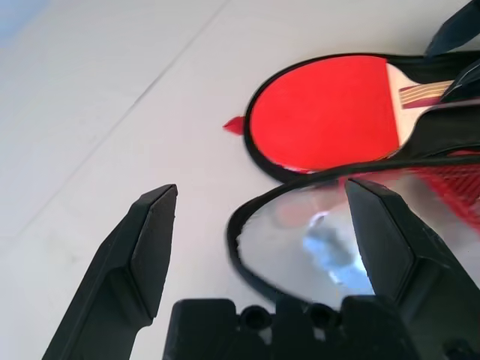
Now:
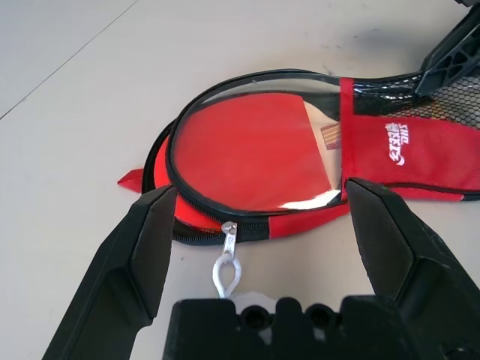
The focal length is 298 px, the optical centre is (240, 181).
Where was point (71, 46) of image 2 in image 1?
[202, 25]
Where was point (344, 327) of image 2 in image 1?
on the gripper
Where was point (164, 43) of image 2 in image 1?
[283, 16]
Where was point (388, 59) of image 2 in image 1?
out of view
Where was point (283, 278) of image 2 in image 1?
hidden
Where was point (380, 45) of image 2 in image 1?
out of view
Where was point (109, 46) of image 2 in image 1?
[233, 22]
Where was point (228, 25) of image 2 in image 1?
out of view
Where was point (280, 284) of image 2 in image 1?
hidden
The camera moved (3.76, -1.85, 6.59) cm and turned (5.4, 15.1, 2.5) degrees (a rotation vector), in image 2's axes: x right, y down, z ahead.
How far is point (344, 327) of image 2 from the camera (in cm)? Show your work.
Match in image 1: it moves with the camera, so can't triangulate
Estimated depth ≈ 5.8 cm
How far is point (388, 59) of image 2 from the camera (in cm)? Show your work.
Match in image 1: out of view, so can't triangulate
Estimated depth ≈ 34.1 cm
